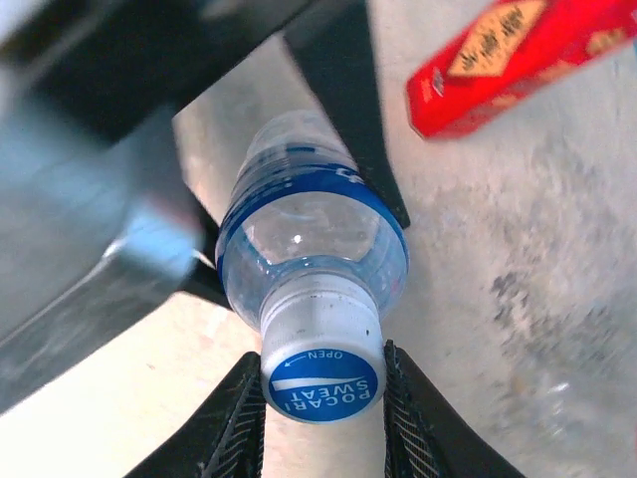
Kindly provide the distance between the all-red bottle @ (518,55) and the blue-topped cap @ (320,371). (Unit: mm) Around 236mm
What distance is the all-red bottle @ (518,55) from the camera at? (Unit: mm) Around 234mm
how far away is pixel (545,207) from pixel (319,228)
(Unit: mm) Around 342mm
For this image, is the camera closer to pixel (535,247) or not, when compared with the blue-topped cap @ (320,371)? Answer yes or no. No
Compute the depth difference, pixel (545,207) minus pixel (319,228). (Unit: mm) Around 260mm
For this image, determine the depth of pixel (366,319). (Unit: mm) Around 93mm
Tell me the distance between pixel (366,319) and pixel (428,105). (Unit: mm) Around 259mm
Given pixel (428,105) and pixel (228,393), return the one farther from the camera. Pixel (428,105)
